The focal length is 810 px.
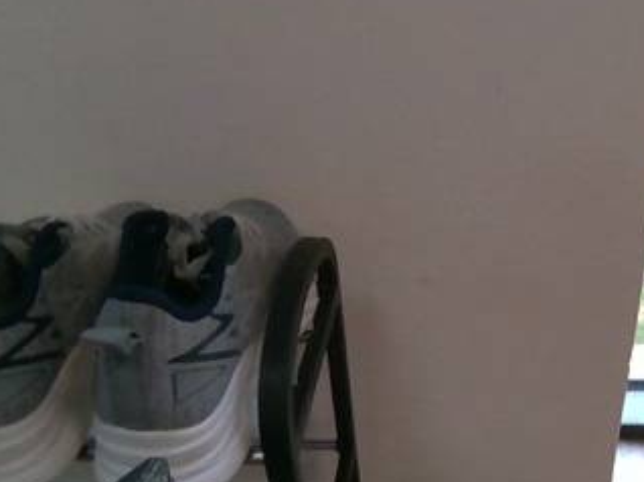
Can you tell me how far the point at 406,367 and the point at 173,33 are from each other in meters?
0.31

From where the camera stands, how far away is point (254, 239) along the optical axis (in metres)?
0.48

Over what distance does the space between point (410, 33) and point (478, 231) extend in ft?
0.50

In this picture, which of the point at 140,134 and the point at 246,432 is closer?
the point at 246,432

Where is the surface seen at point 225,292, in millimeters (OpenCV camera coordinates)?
(-50, 28, 441)

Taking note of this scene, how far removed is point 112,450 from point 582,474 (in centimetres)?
44.8

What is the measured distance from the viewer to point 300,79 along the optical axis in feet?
1.86

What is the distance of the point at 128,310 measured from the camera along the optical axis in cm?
42.3

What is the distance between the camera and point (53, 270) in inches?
18.14

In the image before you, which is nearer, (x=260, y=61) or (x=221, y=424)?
(x=221, y=424)

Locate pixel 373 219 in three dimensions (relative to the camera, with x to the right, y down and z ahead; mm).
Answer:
(39, -15, 606)

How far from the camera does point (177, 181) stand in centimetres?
61.6

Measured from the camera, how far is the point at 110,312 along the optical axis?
431 millimetres

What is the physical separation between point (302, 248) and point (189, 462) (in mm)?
150

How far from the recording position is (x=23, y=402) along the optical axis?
460 millimetres

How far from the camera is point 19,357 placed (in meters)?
0.45

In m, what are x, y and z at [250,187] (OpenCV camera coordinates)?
(-0.051, -0.038, 0.609)

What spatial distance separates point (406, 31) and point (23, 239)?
26.6 cm

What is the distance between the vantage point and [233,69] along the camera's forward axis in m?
0.57

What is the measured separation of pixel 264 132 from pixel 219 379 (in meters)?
0.21
